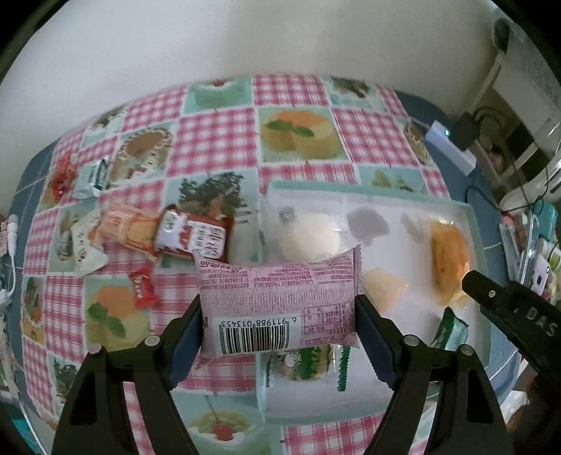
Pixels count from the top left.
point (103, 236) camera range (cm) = 17.6
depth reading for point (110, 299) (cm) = 18.4
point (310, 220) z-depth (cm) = 17.5
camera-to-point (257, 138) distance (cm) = 26.5
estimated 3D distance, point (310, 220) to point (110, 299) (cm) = 23.6
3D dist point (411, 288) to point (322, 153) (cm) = 19.7
